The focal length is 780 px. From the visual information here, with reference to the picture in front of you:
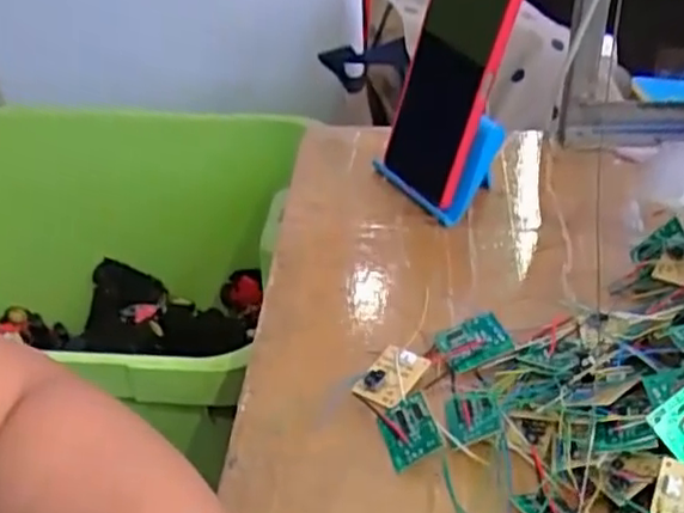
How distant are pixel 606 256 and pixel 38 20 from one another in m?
0.984

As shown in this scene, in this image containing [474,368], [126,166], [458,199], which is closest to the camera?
[474,368]

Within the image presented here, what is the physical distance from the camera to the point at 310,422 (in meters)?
0.420

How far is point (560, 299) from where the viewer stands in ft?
1.625

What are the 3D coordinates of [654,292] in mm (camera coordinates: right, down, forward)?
(194, 23, 472)

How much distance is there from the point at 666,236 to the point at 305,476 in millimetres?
276

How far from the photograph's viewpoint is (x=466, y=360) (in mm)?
442

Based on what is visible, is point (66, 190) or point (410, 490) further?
point (66, 190)

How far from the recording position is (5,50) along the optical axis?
128.1cm

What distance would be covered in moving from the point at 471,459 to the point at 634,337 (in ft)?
0.373

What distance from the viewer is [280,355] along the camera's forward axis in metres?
0.470

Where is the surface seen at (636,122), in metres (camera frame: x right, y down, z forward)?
(0.245, -0.108, 0.653)

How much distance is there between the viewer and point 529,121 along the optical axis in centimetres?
71.3

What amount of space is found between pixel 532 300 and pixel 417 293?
0.247 feet

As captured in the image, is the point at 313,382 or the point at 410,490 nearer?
the point at 410,490

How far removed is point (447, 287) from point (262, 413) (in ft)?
0.506

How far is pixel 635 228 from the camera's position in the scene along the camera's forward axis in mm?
530

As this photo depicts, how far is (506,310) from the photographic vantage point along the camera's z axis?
1.648 feet

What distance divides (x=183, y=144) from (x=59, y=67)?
51.2 centimetres

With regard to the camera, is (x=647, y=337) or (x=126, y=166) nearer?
(x=647, y=337)

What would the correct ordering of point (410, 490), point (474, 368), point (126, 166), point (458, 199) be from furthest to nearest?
point (126, 166)
point (458, 199)
point (474, 368)
point (410, 490)

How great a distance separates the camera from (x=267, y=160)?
2.847 ft

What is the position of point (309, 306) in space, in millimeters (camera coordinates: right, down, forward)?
(-21, 35, 516)
